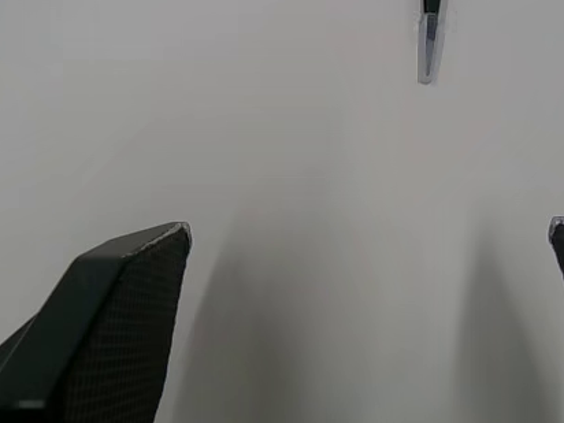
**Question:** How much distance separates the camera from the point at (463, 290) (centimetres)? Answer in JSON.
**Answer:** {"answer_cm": 11.6}

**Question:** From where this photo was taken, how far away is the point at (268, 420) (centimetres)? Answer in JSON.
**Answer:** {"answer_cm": 10.3}

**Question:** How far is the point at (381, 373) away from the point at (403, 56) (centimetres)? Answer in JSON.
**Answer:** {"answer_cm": 8.4}

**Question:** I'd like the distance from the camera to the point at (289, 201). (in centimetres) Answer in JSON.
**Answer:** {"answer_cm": 12.4}

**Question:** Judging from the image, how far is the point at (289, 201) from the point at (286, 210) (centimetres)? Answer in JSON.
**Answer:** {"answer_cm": 0.2}

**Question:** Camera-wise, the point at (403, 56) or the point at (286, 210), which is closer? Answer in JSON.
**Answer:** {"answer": "point at (286, 210)"}

